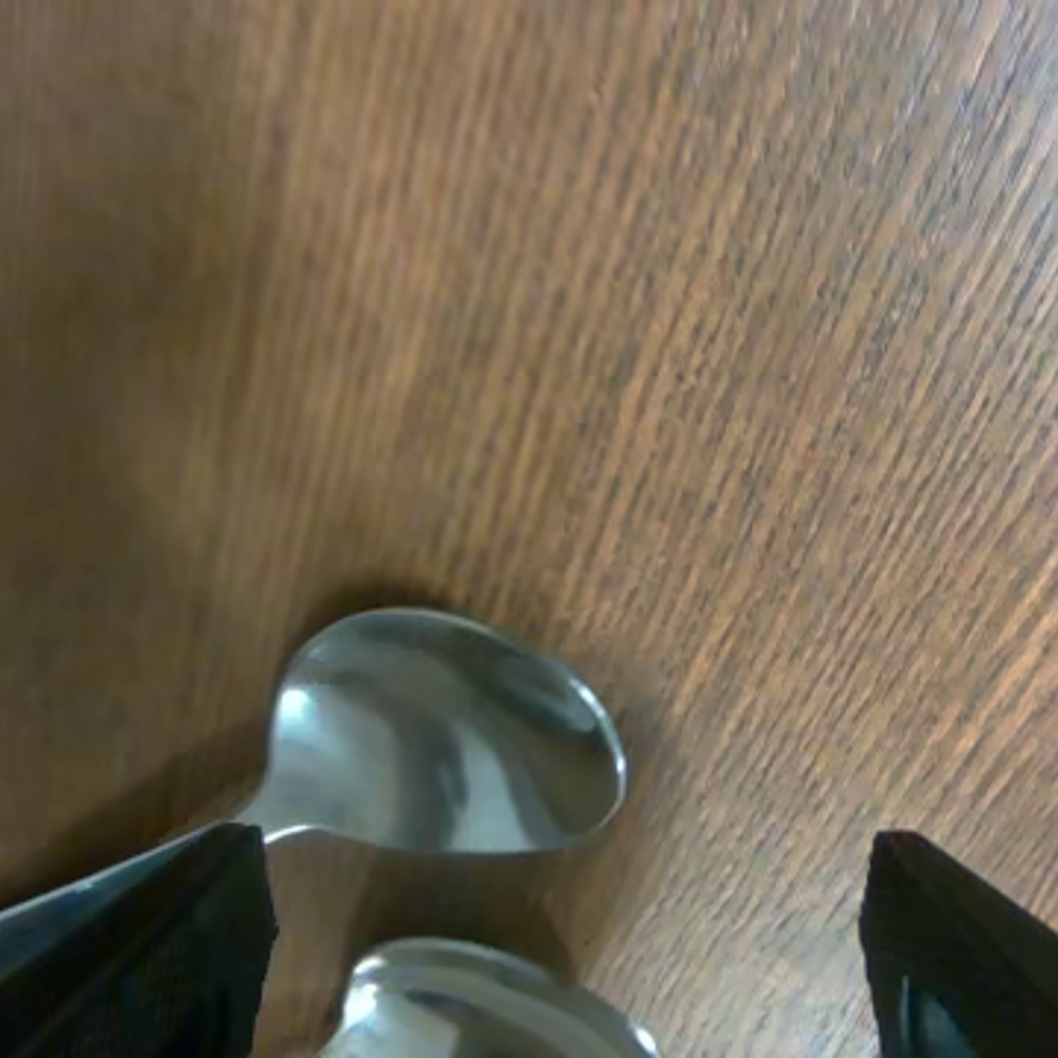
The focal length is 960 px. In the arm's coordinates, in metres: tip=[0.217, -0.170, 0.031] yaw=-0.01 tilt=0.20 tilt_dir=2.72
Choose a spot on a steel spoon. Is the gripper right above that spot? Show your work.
Steel spoon: pixel (442, 736)
Spot straight below the gripper: (610, 673)
Gap right in the picture ≈ -0.025 m
Gap up in the picture ≈ -0.011 m
Picture right, in the arm's axes = (cos(yaw), sin(yaw)) = (cos(-0.01), sin(-0.01)) = (1.000, -0.010)
Picture up, in the arm's axes = (-sin(yaw), cos(yaw)) = (0.010, 1.000)
Move = gap right × picture right + gap up × picture up = -0.025 × (1.000, -0.010) + (-0.011) × (0.010, 1.000) = (-0.025, -0.011) m
Goal = tip + move = (0.217, -0.170) + (-0.025, -0.011) = (0.192, -0.181) m
Length of the move = √((-0.025)² + (-0.011)²) = 0.027 m
Lined up (within 0.02 m)? 0.027 ≥ 0.02, so no
